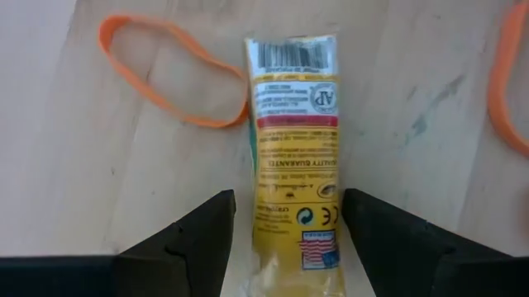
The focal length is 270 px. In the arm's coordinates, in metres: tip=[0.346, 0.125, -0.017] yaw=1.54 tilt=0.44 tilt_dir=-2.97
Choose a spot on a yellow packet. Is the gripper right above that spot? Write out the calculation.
Yellow packet: at (294, 165)
Going straight down, the gripper lands at: (291, 197)
Error right in the picture ~ 0.002 m
Error up in the picture ~ 0.013 m
Picture right, in the arm's axes = (cos(yaw), sin(yaw)) = (cos(1.54), sin(1.54)) = (0.031, 1.000)
Picture up, in the arm's axes = (-sin(yaw), cos(yaw)) = (-1.000, 0.031)
Move = error right * picture right + error up * picture up = 0.002 * (0.031, 1.000) + 0.013 * (-1.000, 0.031) = (-0.013, 0.002) m
Goal = tip + move = (0.346, 0.125) + (-0.013, 0.002) = (0.333, 0.127) m
Distance to move = sqrt((-0.013)**2 + 0.002**2) = 0.013 m
Lined up (within 0.02 m)? 0.013 < 0.02, so yes
